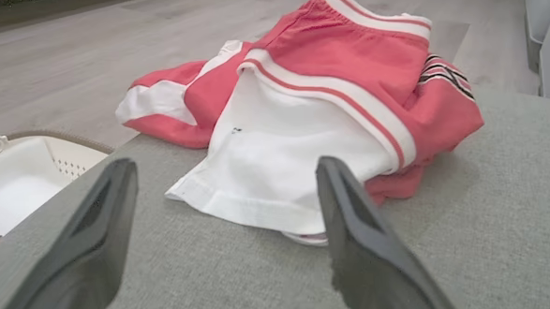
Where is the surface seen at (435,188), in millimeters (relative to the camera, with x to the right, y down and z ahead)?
(101, 22, 307)

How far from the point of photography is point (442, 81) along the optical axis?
30.6 centimetres

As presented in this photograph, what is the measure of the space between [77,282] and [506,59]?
6.672 feet

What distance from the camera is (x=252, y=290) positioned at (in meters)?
0.231

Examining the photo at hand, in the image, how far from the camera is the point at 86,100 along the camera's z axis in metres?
1.203

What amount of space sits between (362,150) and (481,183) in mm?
102

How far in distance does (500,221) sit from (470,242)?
2.9 centimetres

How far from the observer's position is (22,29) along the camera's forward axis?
168.4 centimetres

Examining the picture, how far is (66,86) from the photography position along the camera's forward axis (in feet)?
4.152

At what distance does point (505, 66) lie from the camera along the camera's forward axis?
175.9cm

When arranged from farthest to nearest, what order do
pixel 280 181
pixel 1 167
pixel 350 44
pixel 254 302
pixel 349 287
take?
pixel 1 167
pixel 350 44
pixel 280 181
pixel 254 302
pixel 349 287

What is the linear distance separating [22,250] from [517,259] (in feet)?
0.894

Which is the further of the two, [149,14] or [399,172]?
[149,14]

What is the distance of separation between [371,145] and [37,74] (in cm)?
133.0

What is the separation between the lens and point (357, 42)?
0.325m

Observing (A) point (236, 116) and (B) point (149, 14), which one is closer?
(A) point (236, 116)

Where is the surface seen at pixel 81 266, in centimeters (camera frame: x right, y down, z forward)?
(-3.2, 1.9, 7.3)

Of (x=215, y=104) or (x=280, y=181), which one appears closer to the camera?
(x=280, y=181)

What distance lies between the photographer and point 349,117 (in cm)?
27.2

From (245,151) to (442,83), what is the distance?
0.133 meters

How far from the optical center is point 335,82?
0.938 ft

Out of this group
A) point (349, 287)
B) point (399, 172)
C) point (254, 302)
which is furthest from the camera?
point (399, 172)

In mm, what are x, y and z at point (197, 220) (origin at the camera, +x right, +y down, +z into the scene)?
(-46, 39, 269)
